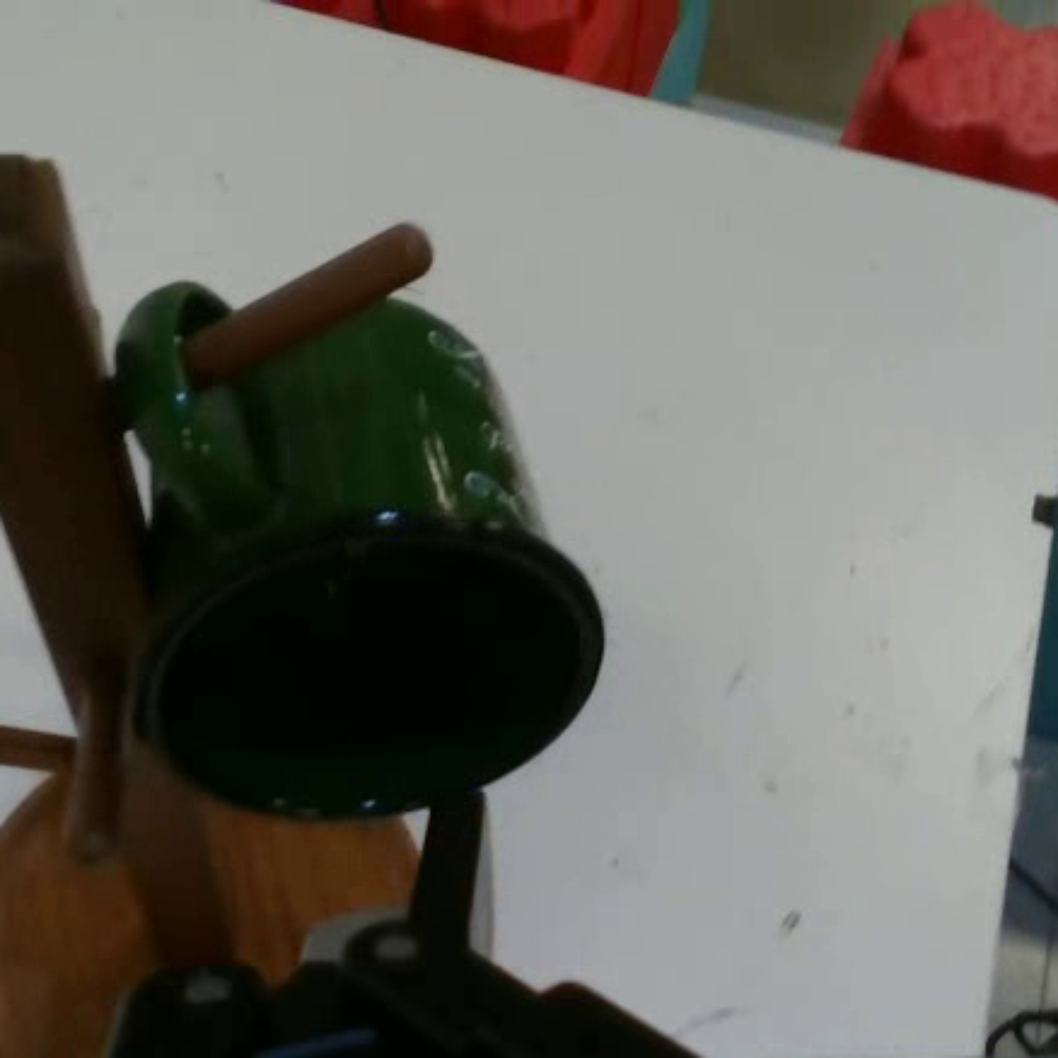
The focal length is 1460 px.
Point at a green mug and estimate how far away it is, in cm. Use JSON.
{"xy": [373, 641], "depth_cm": 32.3}
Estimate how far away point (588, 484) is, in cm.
60.8
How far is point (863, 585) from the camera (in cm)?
58.9
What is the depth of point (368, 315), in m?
0.301
